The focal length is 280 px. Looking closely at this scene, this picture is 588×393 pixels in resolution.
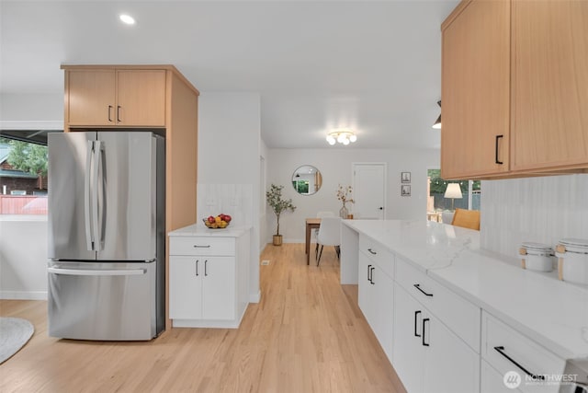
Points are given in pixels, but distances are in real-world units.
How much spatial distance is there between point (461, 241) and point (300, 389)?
1.48 metres

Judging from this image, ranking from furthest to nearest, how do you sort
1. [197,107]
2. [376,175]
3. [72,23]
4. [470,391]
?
[376,175] > [197,107] > [72,23] > [470,391]

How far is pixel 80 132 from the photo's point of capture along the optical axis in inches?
88.2

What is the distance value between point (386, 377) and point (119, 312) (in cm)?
209

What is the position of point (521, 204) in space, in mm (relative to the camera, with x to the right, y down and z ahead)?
(1200, 44, 1472)

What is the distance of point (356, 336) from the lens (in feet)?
7.79

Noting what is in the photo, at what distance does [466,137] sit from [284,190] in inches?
211

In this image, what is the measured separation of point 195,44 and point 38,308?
3.14m

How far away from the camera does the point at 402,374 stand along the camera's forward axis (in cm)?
155

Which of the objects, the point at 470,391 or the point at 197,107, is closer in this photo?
the point at 470,391

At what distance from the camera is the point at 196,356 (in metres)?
2.08

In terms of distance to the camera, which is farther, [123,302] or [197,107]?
[197,107]

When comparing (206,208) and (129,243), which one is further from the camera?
(206,208)

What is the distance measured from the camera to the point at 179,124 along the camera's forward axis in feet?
8.66

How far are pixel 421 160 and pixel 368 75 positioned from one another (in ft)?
16.4

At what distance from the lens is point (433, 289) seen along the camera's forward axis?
1.23 meters

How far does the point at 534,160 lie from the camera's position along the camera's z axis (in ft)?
3.62

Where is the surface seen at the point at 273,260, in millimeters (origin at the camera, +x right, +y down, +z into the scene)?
(-371, 1153, 5000)

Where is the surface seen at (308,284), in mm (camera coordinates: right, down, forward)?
(189, 1171, 3703)

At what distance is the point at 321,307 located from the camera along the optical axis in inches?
117

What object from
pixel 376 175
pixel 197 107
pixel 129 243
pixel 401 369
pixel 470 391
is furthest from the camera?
pixel 376 175

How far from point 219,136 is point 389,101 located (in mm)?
2054

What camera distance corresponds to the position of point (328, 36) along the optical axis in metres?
1.96
